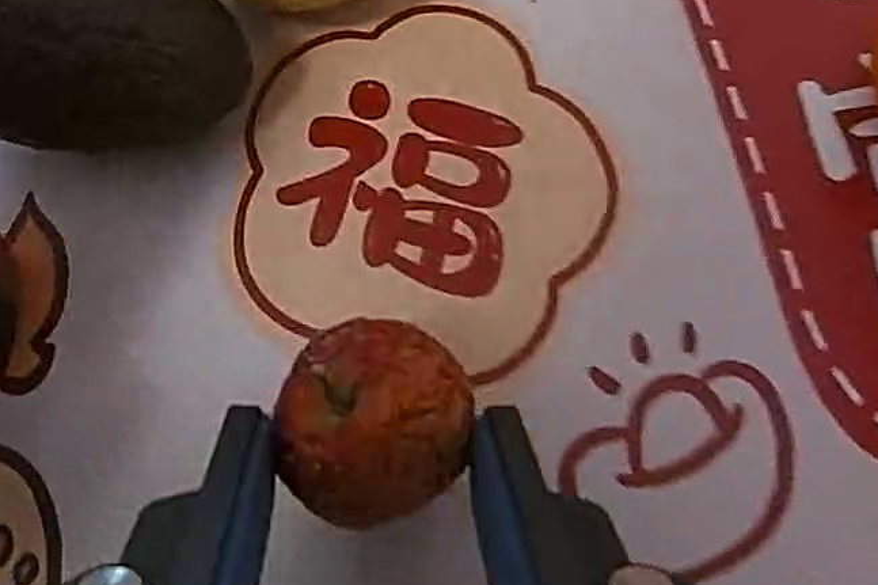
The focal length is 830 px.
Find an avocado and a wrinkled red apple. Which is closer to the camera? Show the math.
Avocado: at (63, 35), depth ≈ 15.7 cm
Wrinkled red apple: at (371, 409), depth ≈ 11.1 cm
Compare the depths: 11.1 < 15.7
Closer to the camera: wrinkled red apple
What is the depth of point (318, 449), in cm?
11.1
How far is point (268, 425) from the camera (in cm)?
11.7
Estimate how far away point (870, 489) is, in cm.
12.7
